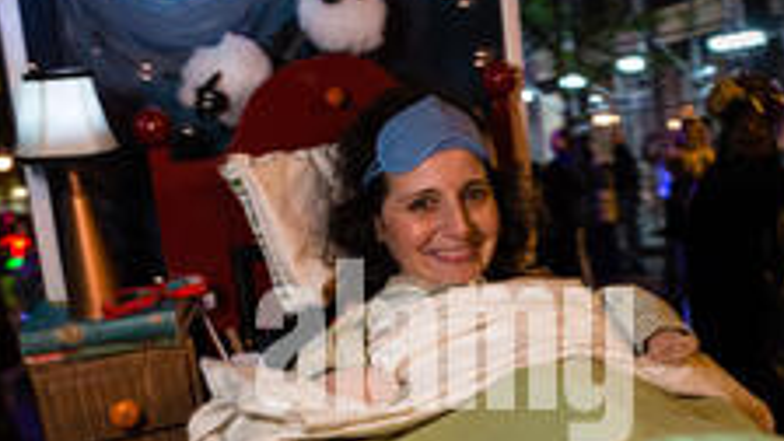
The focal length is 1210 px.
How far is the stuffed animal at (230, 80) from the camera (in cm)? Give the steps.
Opposite edges: (249, 37), (195, 113)
Real size ≈ 30.0 cm
Apparent size = √((249 - 195)² + (113 - 37)²) = 93 px
Distance from the camera = focal length × real size / apparent size = 1210 × 30.0 / 93 = 390.3 cm
